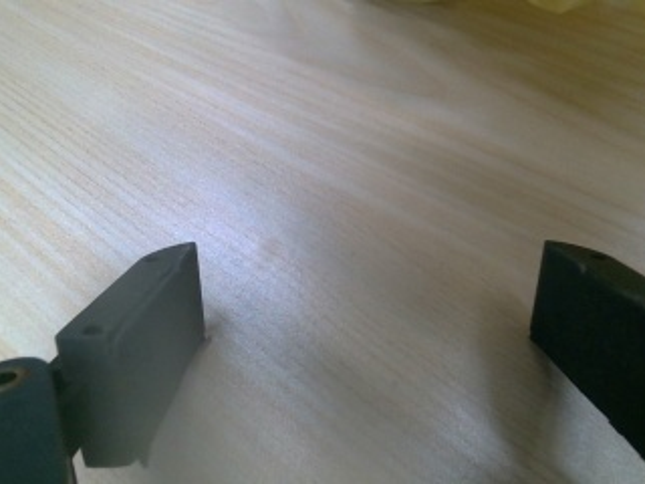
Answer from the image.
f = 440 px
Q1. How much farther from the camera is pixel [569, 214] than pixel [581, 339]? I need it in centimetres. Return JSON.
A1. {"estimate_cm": 4.2}

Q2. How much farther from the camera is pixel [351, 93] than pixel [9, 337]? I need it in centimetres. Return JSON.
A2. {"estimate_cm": 3.7}

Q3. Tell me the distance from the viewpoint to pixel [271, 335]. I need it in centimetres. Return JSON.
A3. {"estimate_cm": 10.4}

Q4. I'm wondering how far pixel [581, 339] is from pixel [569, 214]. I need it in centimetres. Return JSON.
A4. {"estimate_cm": 5.4}

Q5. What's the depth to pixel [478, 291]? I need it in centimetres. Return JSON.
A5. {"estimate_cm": 10.9}

